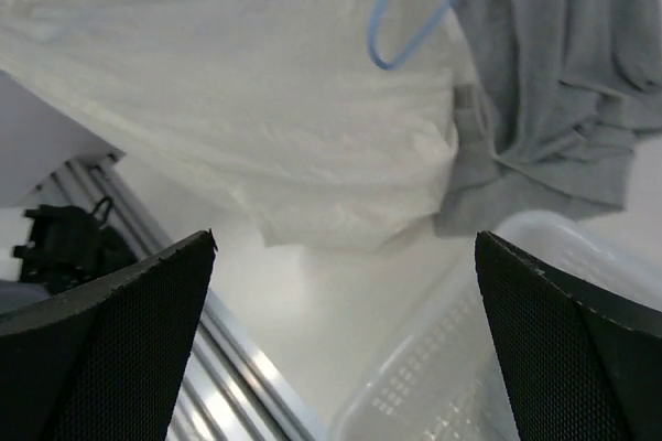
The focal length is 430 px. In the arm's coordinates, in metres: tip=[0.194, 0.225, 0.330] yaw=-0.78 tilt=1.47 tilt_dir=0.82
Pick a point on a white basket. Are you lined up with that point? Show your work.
White basket: pixel (434, 388)
Where the gripper would land if it went straight down: (433, 373)
Gap right in the picture ≈ -0.002 m
Gap up in the picture ≈ -0.008 m
Picture right, in the arm's axes = (cos(yaw), sin(yaw)) = (cos(-0.78), sin(-0.78)) = (0.711, -0.703)
Picture up, in the arm's axes = (-sin(yaw), cos(yaw)) = (0.703, 0.711)
Move = gap right × picture right + gap up × picture up = -0.002 × (0.711, -0.703) + (-0.008) × (0.703, 0.711) = (-0.007, -0.004) m
Target = tip + move = (0.194, 0.225) + (-0.007, -0.004) = (0.187, 0.221) m
Length of the move = √((-0.007)² + (-0.004)²) = 0.008 m
Lined up (within 0.02 m)? 0.008 < 0.02, so yes
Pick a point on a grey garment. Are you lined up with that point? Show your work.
Grey garment: pixel (562, 19)
Where the gripper would land if it went straight down: (433, 373)
Gap right in the picture ≈ 0.146 m
Gap up in the picture ≈ 0.229 m
Picture right, in the arm's axes = (cos(yaw), sin(yaw)) = (cos(-0.78), sin(-0.78)) = (0.711, -0.703)
Picture up, in the arm's axes = (-sin(yaw), cos(yaw)) = (0.703, 0.711)
Move = gap right × picture right + gap up × picture up = 0.146 × (0.711, -0.703) + 0.229 × (0.703, 0.711) = (0.265, 0.060) m
Target = tip + move = (0.194, 0.225) + (0.265, 0.060) = (0.459, 0.285) m
Length of the move = √(0.265² + 0.060²) = 0.272 m
Lined up (within 0.02 m)? 0.272 ≥ 0.02, so no
